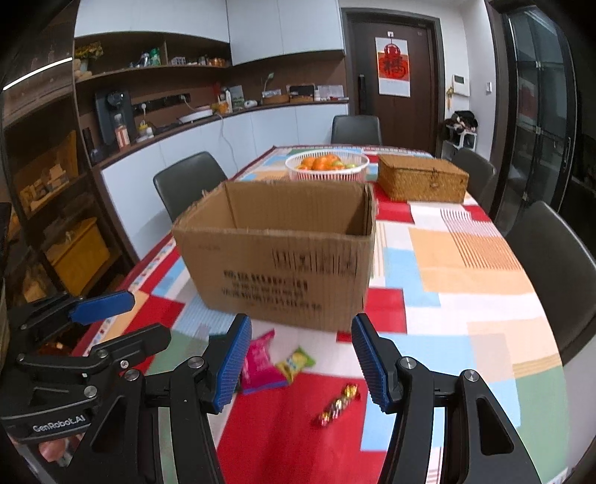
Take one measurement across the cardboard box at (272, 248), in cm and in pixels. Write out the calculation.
Physical size ≈ 20.3 cm
Opposite edges: (268, 320), (276, 181)
Size in the image = √((276 − 268)² + (320 − 181)²) = 139 px
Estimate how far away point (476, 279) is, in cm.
32.8
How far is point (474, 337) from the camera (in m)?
0.246
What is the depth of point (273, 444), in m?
0.183
